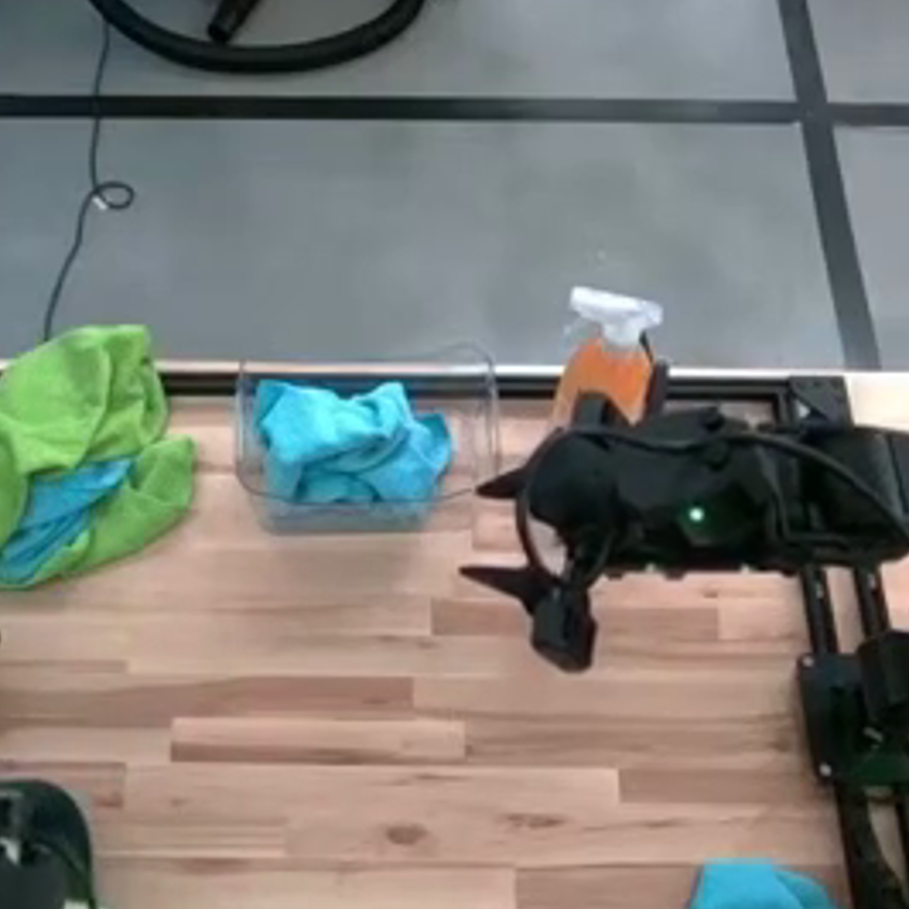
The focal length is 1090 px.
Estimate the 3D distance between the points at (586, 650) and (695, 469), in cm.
15.5
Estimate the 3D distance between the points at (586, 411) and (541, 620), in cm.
14.6
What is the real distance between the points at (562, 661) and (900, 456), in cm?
22.6
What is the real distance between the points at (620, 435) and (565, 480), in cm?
11.3
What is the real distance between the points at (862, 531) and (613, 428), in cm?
17.7
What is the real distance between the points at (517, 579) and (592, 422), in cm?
11.3
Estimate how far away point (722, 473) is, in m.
0.56
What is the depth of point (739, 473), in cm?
57.2
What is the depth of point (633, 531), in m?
0.66
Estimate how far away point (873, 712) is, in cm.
91.0
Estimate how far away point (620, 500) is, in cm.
65.8
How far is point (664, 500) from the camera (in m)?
0.58
